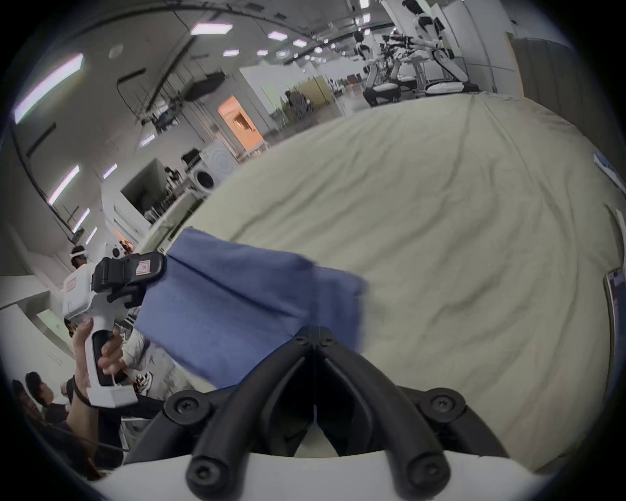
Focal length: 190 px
Q1. Find the depth of the surface at x=439, y=337.
A1. Approximately 11.1 cm.

Q2. How much distance separates the camera from the surface at x=318, y=111?
A2. Depth: 555.6 cm.

Q3. In this image, which is closer: the surface at x=364, y=269 or the surface at x=286, y=220?
A3. The surface at x=364, y=269, I think.

